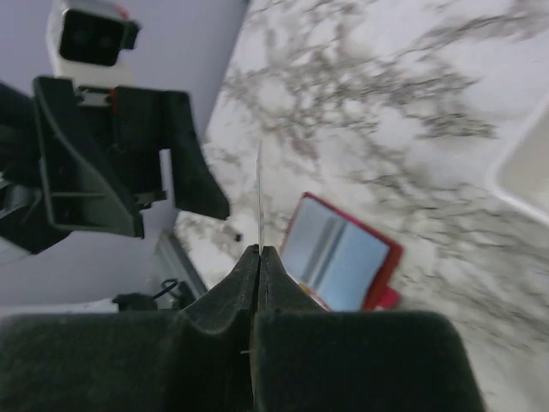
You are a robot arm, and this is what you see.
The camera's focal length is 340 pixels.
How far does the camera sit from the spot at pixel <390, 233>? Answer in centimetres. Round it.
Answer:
33 cm
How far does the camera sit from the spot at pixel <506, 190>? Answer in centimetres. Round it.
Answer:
26 cm
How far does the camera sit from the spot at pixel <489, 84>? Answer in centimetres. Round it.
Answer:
28 cm
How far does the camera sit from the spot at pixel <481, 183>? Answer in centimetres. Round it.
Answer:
28 cm
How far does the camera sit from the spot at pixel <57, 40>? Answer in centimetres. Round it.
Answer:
24 cm
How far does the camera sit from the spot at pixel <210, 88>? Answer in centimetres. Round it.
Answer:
74 cm
